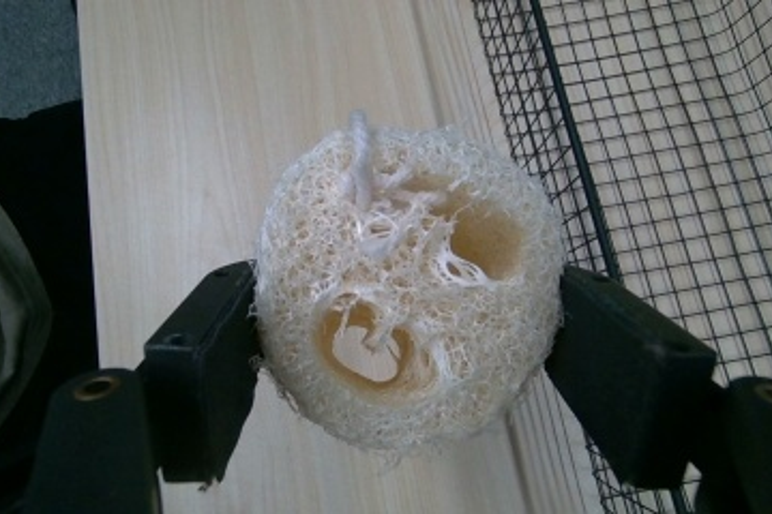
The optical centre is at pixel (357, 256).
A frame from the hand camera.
**Tell me the x, y and z of the round pale loofah sponge as seen from the camera, in m, with x forward, y left, z up.**
0.072, -0.008, 0.001

